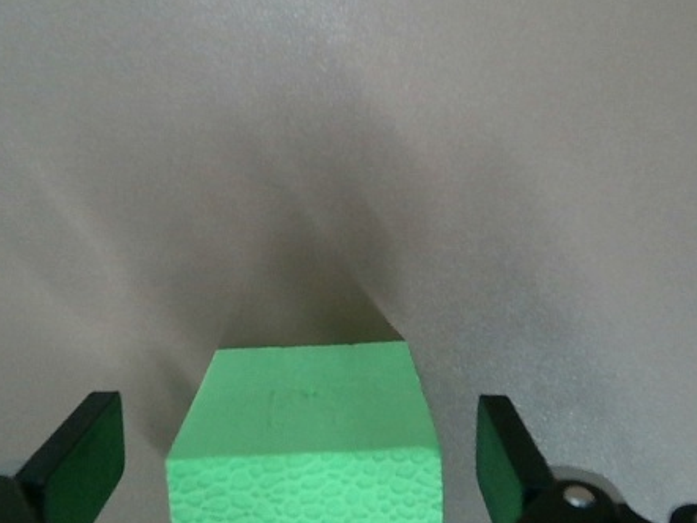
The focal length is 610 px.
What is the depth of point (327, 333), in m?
0.19
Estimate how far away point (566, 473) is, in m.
0.19
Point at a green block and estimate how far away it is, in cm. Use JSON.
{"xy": [303, 463], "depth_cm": 13.1}
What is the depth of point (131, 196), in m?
0.18
